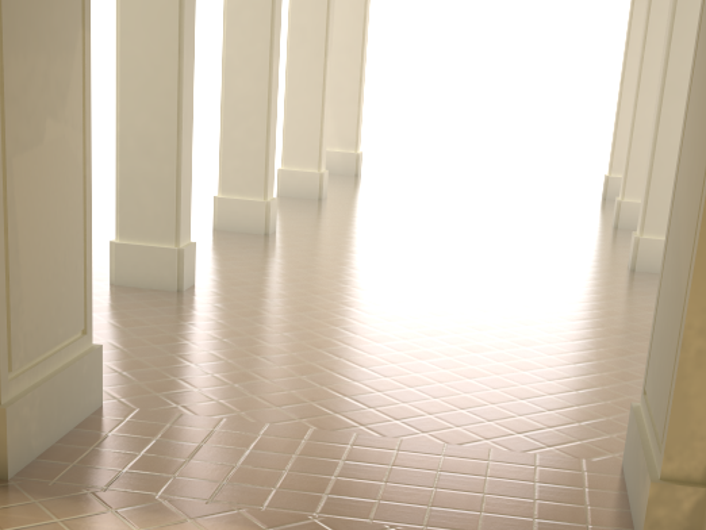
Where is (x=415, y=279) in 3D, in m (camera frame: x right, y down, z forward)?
(0.70, 0.17, 13.27)

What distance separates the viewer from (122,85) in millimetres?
11525

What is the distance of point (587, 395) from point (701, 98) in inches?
128

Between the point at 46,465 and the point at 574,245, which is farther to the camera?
the point at 574,245

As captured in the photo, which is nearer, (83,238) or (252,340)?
(83,238)

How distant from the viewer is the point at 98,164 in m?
21.7

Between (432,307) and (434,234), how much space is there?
4.77 meters

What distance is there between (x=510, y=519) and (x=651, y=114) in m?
12.8

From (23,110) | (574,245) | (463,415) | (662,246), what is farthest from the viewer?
(574,245)

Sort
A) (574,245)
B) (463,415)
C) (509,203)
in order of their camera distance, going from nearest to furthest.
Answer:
(463,415), (574,245), (509,203)

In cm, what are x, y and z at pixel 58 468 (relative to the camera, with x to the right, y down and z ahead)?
(-170, 118, 681)

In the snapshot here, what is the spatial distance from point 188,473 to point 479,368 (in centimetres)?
347

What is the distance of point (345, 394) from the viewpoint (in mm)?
8690

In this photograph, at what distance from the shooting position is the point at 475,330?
11.0 meters

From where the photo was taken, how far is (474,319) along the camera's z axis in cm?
1146

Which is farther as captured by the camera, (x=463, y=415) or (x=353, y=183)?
(x=353, y=183)

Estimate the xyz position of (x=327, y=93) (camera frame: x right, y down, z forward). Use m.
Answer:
(-0.38, -2.62, 19.19)

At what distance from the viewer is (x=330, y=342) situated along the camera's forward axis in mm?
10171

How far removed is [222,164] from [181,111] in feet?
12.9

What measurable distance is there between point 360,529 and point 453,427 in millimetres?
1986

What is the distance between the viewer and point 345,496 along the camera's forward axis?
6.66m

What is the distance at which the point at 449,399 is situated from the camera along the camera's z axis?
8.73 m

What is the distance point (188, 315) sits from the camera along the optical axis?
10787 mm
